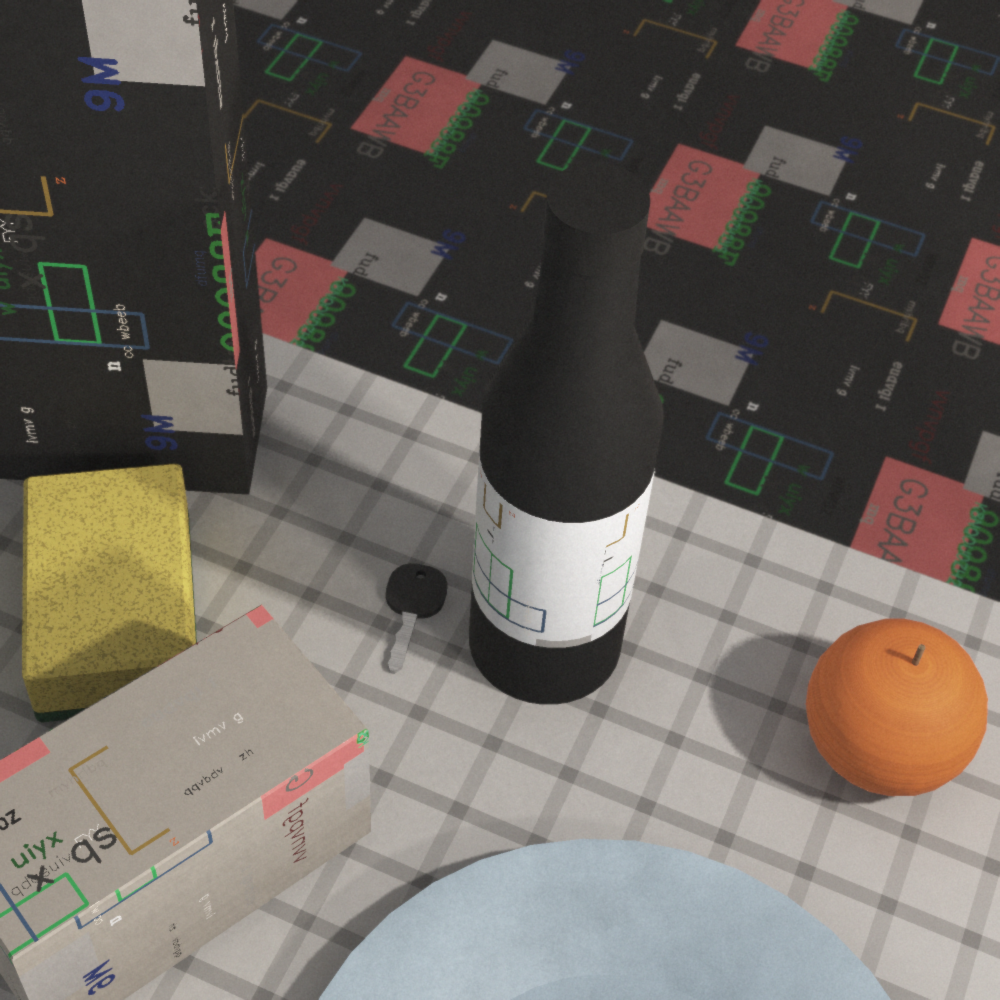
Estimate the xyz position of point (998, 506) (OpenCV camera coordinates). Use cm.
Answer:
(43.2, 0.6, 151.5)

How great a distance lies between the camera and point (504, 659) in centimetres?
65.2

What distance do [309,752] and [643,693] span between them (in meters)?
0.158

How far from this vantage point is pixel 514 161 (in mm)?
1759

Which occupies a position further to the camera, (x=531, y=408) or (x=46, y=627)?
(x=46, y=627)

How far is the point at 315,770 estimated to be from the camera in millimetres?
568

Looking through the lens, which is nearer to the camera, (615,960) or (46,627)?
(615,960)

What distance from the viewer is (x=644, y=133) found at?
5.888 feet

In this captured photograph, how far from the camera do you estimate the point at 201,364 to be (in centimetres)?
66.0

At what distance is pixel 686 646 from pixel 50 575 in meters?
0.245

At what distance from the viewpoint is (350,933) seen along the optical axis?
60.7 cm

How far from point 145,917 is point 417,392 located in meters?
0.282

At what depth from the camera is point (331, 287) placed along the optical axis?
5.378 ft

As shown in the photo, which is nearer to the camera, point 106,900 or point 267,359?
point 106,900

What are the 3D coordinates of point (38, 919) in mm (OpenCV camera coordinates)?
(-139, 127, 528)

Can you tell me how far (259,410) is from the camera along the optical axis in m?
0.737

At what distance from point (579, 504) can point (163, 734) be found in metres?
0.155
